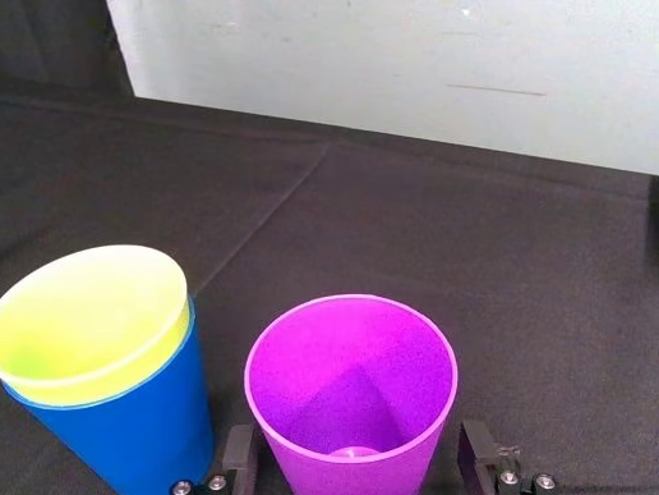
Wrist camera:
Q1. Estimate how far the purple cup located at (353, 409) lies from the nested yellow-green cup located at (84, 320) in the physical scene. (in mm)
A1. Looks like 110 millimetres.

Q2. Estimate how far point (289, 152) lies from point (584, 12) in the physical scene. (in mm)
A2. Looks like 385 millimetres.

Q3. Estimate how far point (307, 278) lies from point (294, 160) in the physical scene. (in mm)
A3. Looks like 153 millimetres.

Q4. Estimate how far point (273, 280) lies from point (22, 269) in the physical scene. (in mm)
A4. Looks like 172 millimetres.

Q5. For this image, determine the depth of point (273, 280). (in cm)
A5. It's roughly 31.1 centimetres from the lens.

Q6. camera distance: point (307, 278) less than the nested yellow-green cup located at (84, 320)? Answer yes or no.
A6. no

